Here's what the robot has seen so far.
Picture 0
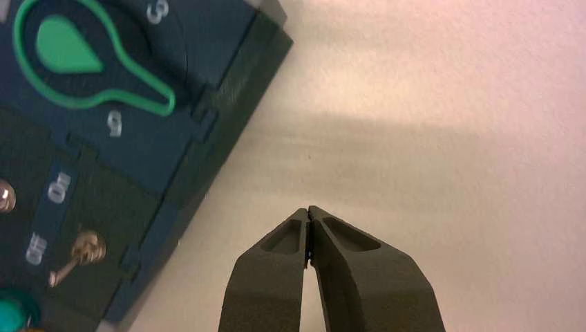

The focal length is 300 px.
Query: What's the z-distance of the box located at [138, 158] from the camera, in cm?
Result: 15 cm.
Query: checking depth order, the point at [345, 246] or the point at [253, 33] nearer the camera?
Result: The point at [345, 246].
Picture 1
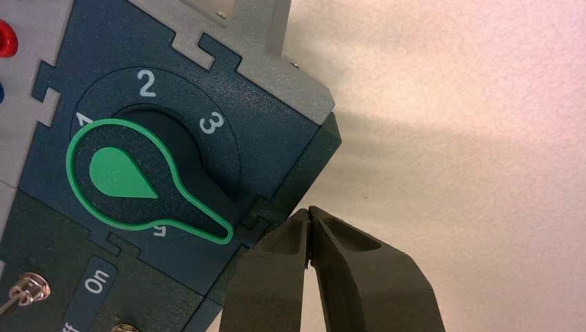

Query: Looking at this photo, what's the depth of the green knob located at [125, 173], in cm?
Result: 11 cm.
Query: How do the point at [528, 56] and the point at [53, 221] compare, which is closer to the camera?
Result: The point at [53, 221].
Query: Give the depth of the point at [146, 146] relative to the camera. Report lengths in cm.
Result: 11 cm.
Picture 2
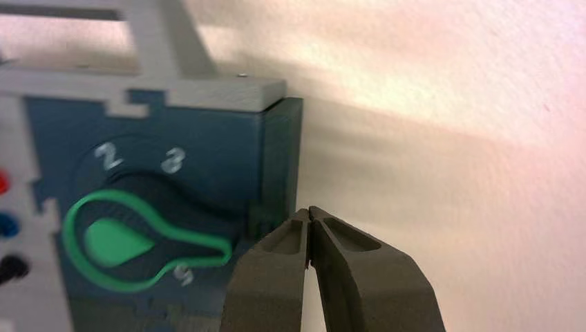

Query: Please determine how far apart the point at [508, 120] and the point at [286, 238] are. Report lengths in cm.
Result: 17 cm.
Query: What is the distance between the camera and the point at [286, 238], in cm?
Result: 10 cm.
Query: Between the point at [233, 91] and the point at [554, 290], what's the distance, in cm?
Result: 27 cm.
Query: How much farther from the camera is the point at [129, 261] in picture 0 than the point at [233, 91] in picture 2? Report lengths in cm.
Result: 5 cm.
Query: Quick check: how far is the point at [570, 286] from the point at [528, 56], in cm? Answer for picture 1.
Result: 18 cm.
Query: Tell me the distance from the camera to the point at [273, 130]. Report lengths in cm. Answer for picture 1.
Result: 12 cm.
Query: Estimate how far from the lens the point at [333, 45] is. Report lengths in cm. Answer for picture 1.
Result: 19 cm.
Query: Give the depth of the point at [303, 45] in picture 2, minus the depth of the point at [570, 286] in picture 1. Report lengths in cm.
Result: -4 cm.
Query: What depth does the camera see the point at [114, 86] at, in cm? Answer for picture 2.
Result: 12 cm.
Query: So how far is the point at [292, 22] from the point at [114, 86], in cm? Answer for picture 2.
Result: 11 cm.
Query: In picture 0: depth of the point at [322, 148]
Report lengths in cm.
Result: 22 cm.
